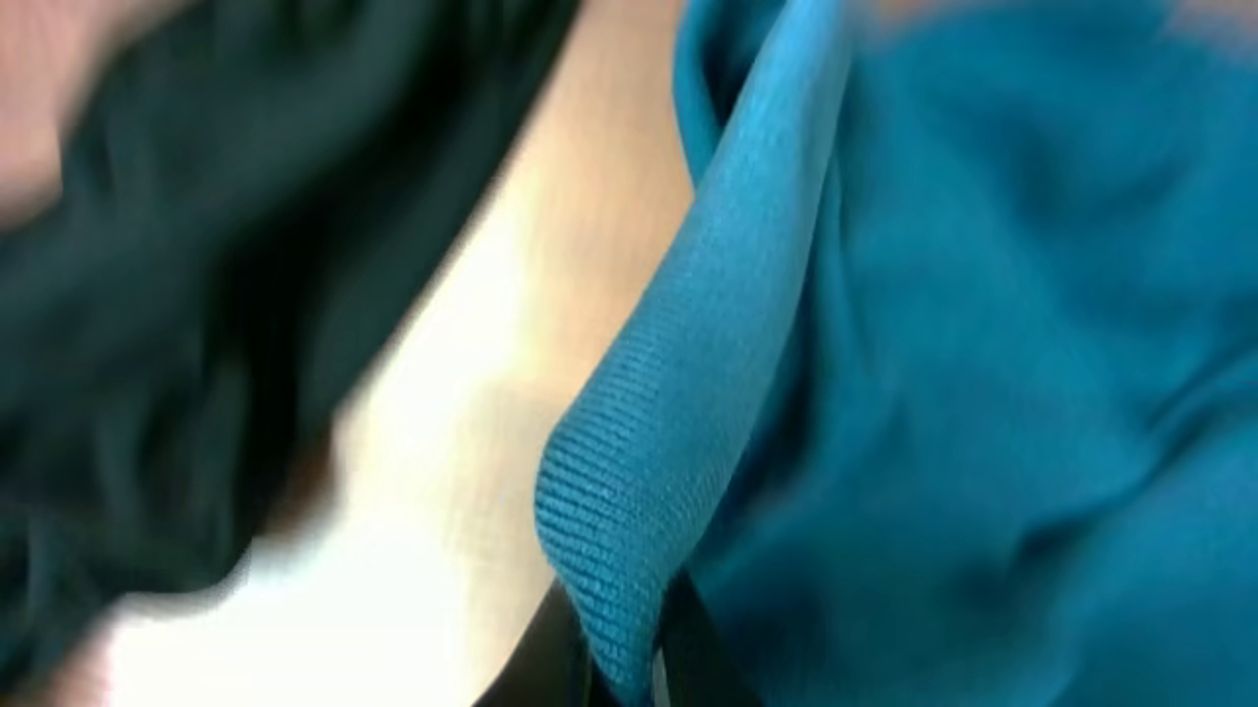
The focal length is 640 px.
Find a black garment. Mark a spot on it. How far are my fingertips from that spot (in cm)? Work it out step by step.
Where the fingertips would meet: at (624, 580), depth ≈ 9.5 cm
Black garment: at (289, 140), depth ≈ 19.5 cm
Ahead = object depth - fingertip depth = 19.5 - 9.5 = 10.0 cm
Right of the fingertips ≈ -10.4 cm
Down from the fingertips ≈ -10.0 cm
Distance = √(ahead² + right² + down²) = √(10.0² + (-10.4)² + (-10.0)²) = 17.6 cm
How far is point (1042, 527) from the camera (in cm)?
19.0
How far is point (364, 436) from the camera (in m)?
0.23
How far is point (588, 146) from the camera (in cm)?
22.9
